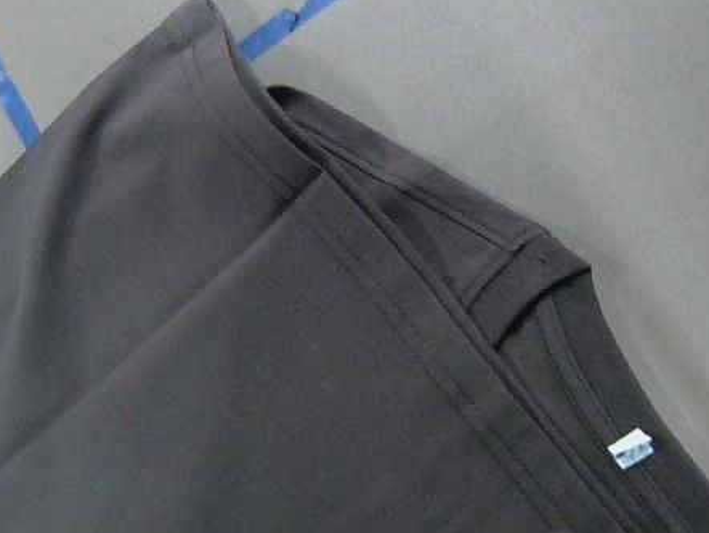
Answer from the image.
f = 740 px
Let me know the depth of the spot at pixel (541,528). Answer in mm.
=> 263 mm
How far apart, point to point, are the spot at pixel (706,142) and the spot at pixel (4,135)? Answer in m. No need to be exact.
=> 0.29 m
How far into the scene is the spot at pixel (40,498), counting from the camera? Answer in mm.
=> 317 mm
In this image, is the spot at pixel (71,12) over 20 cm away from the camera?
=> yes
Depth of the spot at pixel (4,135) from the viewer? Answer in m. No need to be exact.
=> 0.33 m
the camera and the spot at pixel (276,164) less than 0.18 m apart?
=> no
